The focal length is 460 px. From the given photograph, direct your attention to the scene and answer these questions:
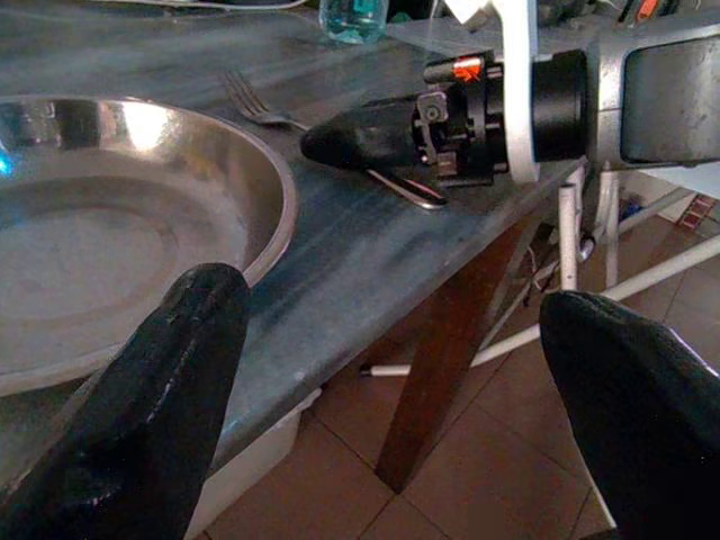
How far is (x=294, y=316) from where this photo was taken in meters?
0.160

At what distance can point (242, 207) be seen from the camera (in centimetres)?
19.6

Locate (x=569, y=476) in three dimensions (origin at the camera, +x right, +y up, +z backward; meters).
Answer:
(0.409, -0.413, -0.902)

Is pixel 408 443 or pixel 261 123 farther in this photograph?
pixel 408 443

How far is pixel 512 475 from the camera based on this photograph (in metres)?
0.888

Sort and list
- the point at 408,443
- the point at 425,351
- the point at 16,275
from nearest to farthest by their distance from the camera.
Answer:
the point at 16,275 → the point at 425,351 → the point at 408,443

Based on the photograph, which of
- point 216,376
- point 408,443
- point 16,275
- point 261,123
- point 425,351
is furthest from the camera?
point 408,443

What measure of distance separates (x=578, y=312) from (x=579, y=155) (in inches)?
5.13

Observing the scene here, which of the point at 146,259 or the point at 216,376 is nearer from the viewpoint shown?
the point at 216,376

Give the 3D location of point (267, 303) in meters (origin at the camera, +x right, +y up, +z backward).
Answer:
(-0.035, -0.012, -0.164)

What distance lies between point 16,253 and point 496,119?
0.627 feet

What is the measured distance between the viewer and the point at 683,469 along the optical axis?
0.060 meters

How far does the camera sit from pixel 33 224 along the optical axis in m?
0.176

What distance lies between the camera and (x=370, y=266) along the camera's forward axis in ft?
0.607

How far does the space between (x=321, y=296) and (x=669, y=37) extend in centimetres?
15.0

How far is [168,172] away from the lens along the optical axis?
203 mm

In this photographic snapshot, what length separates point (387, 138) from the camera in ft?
0.713

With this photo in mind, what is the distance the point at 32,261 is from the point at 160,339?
129 mm

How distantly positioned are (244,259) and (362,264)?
4.7 centimetres

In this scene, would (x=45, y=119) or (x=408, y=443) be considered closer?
(x=45, y=119)

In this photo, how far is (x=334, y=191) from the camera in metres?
0.220

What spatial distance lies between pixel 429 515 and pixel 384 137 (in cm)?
78.0

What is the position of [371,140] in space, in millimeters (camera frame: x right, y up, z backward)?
(4, 63, -223)
